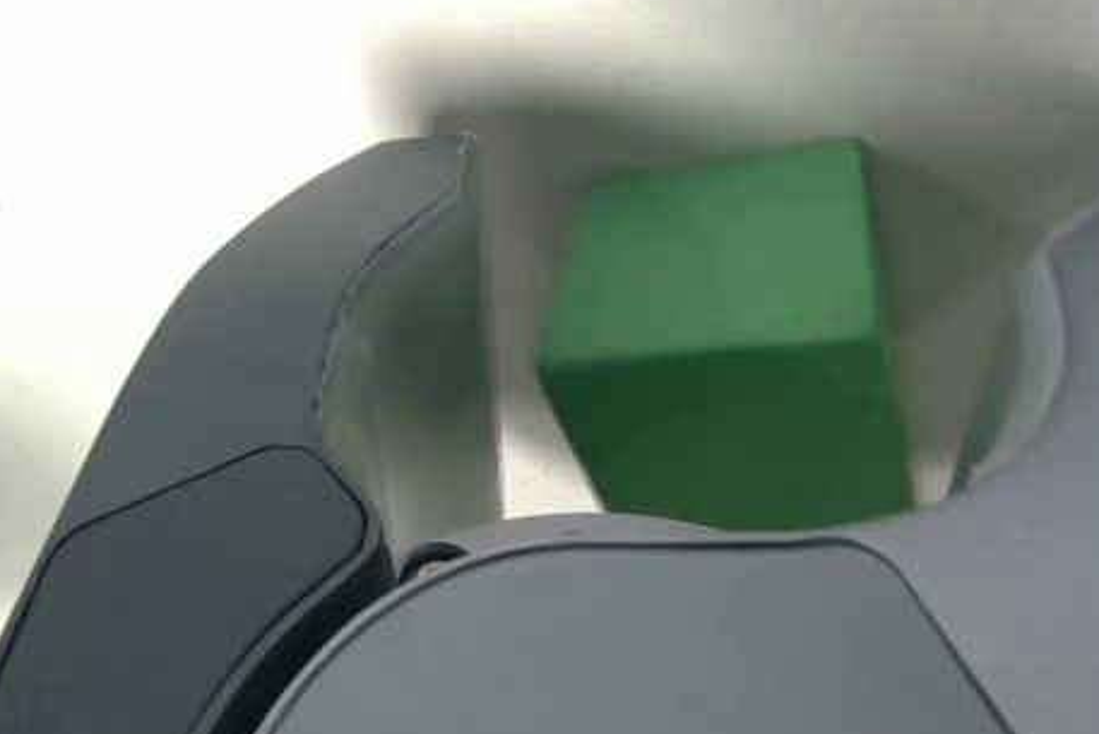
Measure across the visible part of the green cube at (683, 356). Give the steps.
Real size ~ 3.9 cm
Edge pixels: (543, 379), (885, 325)
Size in the image = sqrt((885 - 543)**2 + (379 - 325)**2) = 346 px
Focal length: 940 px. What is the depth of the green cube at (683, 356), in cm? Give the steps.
Depth = focal length * real size / size in the image = 940 * 3.9 / 346 = 10.6 cm
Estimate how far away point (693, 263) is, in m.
0.119
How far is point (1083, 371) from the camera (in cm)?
7.0
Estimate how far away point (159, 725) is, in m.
0.058
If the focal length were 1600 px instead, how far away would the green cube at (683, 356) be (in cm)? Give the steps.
Depth = focal length * real size / size in the image = 1600 * 3.9 / 346 = 18.0 cm
